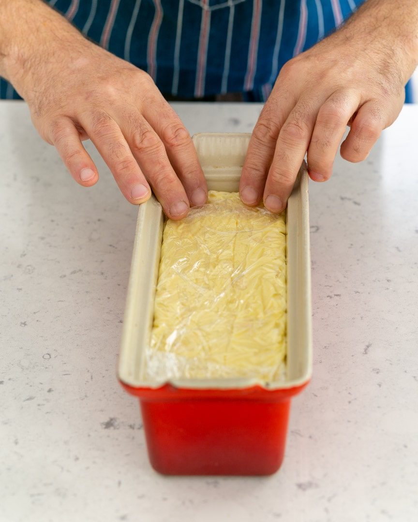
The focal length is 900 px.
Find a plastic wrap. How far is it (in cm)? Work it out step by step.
Pixel: (220, 294)
Opposite edges: (206, 377), (237, 194)
Apparent size = √((237 − 206)² + (377 − 194)²) = 186 px
Physical size ≈ 13.1 cm
Distance = focal length × physical size ÷ apparent size = 900 × 13.1 ÷ 186 = 63.4 cm
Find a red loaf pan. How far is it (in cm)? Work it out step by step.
Pixel: (226, 402)
Opposite edges: (210, 473), (231, 136)
Apparent size = √((231 − 210)² + (473 − 136)²) = 338 px
Physical size ≈ 21.5 cm
Distance = focal length × physical size ÷ apparent size = 900 × 21.5 ÷ 338 = 57.2 cm
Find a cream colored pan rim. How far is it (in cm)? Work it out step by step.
Pixel: (147, 264)
Opposite edges: (185, 387), (249, 135)
Apparent size = √((249 − 185)² + (387 − 135)²) = 260 px
Physical size ≈ 17.9 cm
Distance = focal length × physical size ÷ apparent size = 900 × 17.9 ÷ 260 = 62.0 cm
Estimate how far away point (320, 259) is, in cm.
74.4
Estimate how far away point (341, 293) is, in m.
0.712
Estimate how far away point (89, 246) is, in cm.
76.5
